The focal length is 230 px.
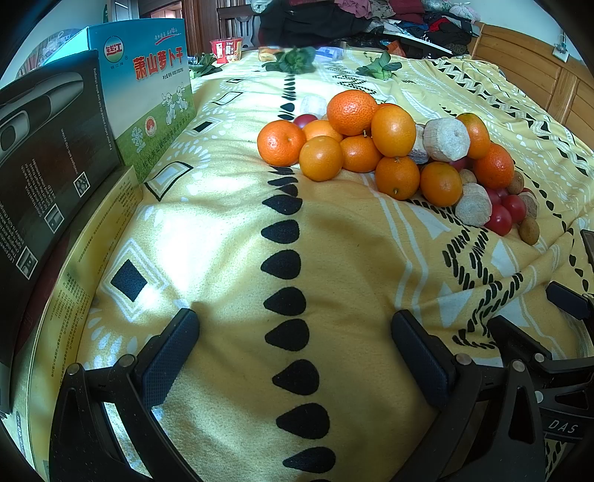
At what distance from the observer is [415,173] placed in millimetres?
143

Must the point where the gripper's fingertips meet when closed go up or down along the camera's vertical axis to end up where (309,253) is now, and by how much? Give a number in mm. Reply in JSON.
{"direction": "up", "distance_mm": 32}

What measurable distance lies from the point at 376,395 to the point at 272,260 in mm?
72

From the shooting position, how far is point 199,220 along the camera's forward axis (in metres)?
0.11

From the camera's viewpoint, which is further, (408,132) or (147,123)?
(147,123)

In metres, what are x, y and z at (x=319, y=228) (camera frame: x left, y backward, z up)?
(-0.011, -0.112, 0.009)

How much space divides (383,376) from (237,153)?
0.18m

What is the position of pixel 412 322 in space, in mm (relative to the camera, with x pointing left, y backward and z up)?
(-47, -81, -31)

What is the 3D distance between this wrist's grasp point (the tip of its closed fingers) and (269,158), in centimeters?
10.8

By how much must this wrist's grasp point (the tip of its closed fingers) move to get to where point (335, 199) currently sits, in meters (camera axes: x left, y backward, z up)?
(-0.024, -0.009, 0.065)

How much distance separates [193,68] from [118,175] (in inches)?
22.88

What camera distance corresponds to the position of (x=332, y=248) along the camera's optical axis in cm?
10.8

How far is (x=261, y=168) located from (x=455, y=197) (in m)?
0.14

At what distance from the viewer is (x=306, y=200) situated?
0.12 metres

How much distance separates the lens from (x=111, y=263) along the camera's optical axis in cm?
10.0

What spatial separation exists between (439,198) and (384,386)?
13.0cm

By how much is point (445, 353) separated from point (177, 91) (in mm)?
318

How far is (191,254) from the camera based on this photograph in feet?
0.34

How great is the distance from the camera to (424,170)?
142 millimetres

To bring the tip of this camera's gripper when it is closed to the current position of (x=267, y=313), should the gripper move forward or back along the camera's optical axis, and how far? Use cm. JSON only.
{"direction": "back", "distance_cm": 3.9}

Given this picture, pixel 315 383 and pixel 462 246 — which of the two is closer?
pixel 315 383

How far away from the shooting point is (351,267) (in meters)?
0.10

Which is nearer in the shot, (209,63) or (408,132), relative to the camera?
(408,132)

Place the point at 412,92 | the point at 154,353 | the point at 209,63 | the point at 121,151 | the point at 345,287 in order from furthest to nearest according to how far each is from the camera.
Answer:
the point at 209,63 > the point at 412,92 > the point at 121,151 > the point at 345,287 > the point at 154,353

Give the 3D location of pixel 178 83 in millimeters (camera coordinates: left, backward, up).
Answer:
(137, -189, 191)

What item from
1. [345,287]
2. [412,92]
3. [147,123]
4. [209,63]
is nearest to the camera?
[345,287]

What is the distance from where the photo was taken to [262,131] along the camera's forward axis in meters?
0.16
